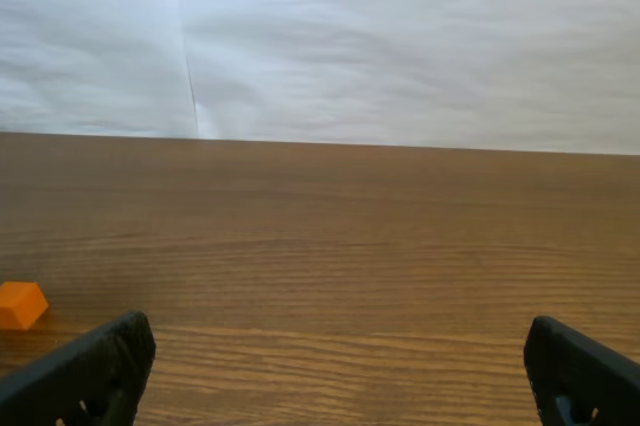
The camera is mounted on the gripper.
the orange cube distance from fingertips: 316 mm
